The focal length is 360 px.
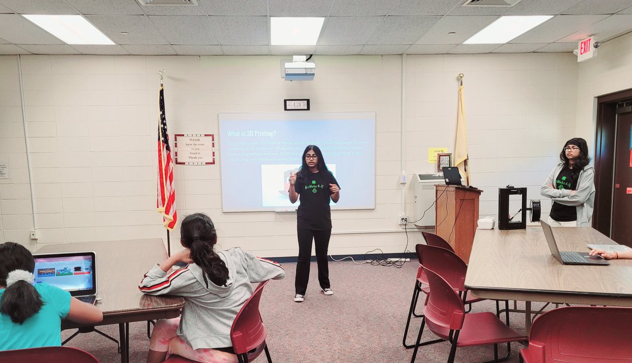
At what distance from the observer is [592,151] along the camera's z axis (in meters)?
4.67

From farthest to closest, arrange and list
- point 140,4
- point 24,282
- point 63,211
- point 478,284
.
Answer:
1. point 63,211
2. point 140,4
3. point 478,284
4. point 24,282

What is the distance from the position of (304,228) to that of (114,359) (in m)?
1.82

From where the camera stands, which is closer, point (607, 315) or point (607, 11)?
point (607, 315)

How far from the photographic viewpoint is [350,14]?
134 inches

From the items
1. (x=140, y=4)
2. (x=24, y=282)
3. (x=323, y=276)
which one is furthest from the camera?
(x=323, y=276)

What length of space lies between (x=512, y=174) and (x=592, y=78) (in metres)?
1.51

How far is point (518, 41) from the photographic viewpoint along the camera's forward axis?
14.3ft

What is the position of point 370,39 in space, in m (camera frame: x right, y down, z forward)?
(0.62, -1.63, 4.10)

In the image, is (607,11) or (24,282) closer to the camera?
(24,282)

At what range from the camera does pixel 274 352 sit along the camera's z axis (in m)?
2.52

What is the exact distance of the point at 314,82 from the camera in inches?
185

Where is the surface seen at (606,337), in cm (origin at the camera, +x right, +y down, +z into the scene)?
(103, 55, 129)

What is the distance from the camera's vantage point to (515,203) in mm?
4822

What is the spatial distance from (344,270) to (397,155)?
169cm

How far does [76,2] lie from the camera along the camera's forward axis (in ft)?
9.77

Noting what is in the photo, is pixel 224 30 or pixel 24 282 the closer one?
pixel 24 282

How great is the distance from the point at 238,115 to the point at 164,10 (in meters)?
1.63

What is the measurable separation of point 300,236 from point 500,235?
1735mm

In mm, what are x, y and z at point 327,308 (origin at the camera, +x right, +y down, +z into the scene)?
(103, 1170, 3280)

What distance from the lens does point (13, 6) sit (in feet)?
9.90

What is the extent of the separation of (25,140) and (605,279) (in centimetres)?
571

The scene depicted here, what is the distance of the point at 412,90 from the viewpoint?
4821 millimetres
